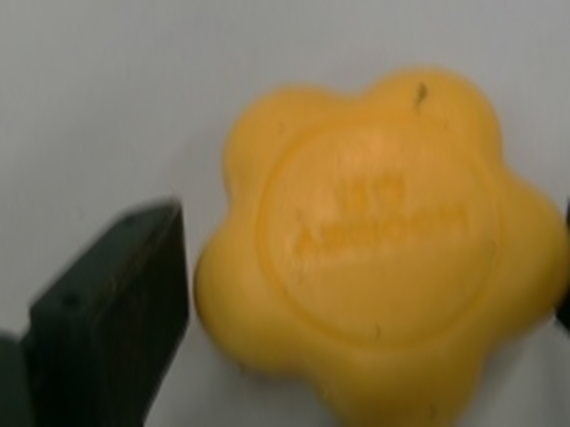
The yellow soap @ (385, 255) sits 84 millimeters from the camera.
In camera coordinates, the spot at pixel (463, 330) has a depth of 82 millimeters.
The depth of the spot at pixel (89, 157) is 133 millimeters.
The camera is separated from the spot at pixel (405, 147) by 88 millimeters.
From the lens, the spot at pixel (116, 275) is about 72 millimeters away.
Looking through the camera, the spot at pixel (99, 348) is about 65 millimeters away.
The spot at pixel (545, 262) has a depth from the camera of 81 millimeters.
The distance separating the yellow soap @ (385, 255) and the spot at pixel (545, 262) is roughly 25 millimeters.
